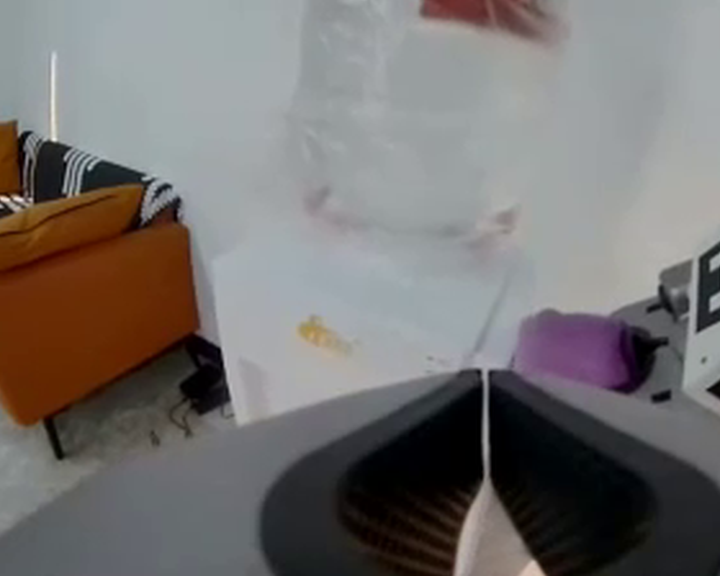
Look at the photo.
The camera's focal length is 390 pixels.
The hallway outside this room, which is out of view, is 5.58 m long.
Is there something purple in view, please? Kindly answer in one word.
Yes
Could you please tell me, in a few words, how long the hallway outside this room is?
5.58 m long
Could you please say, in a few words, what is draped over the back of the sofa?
A black-and-white patterned throw
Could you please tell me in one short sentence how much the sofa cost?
I can't tell the sofa's price from a photo.
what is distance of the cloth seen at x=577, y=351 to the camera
roughly 20 cm
